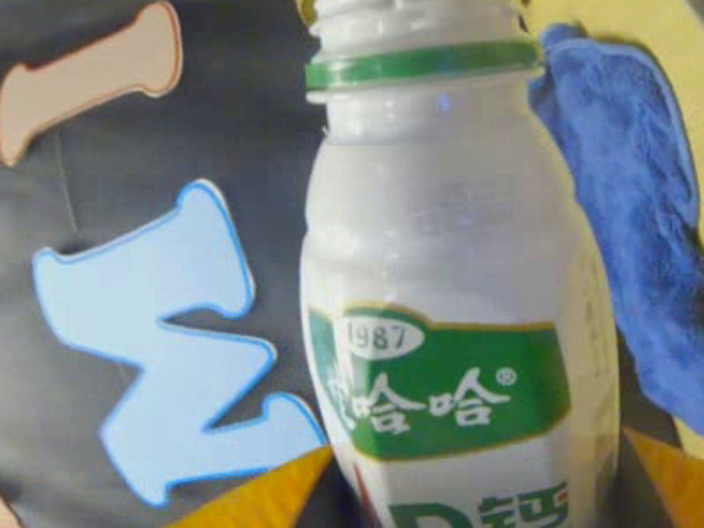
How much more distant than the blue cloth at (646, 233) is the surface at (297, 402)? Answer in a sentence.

The depth of the surface at (297, 402) exceeds that of the blue cloth at (646, 233) by 30.3 cm.

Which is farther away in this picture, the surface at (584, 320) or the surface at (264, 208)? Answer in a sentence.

Depth comparison of the surface at (584, 320) and the surface at (264, 208): the farther is the surface at (264, 208).

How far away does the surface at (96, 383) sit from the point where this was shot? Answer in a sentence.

The surface at (96, 383) lies at roughly 73.5 cm from the camera.

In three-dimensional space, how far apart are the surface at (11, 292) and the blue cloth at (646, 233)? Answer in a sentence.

The segment joining the surface at (11, 292) and the blue cloth at (646, 233) has a length of 83.7 cm.

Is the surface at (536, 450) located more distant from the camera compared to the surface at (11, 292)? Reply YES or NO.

NO

